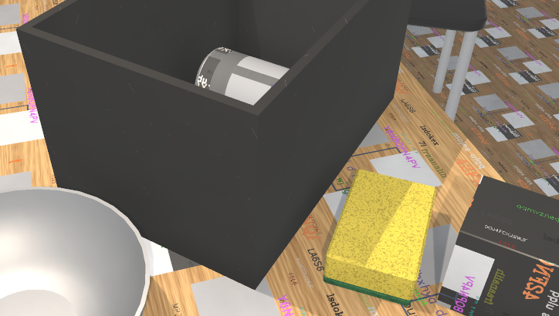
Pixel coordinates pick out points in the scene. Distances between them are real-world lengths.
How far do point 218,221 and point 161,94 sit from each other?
10.7 cm

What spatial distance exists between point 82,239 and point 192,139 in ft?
0.458

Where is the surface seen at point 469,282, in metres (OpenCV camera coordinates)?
(0.137, 0.090, 0.467)

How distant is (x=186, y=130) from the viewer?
43.0cm

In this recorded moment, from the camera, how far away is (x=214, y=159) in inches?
17.05

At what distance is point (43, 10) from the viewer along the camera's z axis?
0.825m

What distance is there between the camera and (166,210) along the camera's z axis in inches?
19.55

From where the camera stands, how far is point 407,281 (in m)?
0.476

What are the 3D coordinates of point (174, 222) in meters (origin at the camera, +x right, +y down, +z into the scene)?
(-0.082, 0.050, 0.500)

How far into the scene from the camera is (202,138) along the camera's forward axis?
0.426 m

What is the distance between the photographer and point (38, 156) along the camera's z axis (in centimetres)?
60.9

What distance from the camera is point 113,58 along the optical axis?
16.98 inches

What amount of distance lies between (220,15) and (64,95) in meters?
0.264

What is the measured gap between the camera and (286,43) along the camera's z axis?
0.722 m

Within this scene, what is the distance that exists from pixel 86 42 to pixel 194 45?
166mm

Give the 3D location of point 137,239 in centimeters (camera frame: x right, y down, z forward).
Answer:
(-10.2, 5.8, 46.0)

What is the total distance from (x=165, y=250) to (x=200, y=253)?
3.6cm

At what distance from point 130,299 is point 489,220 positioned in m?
0.258
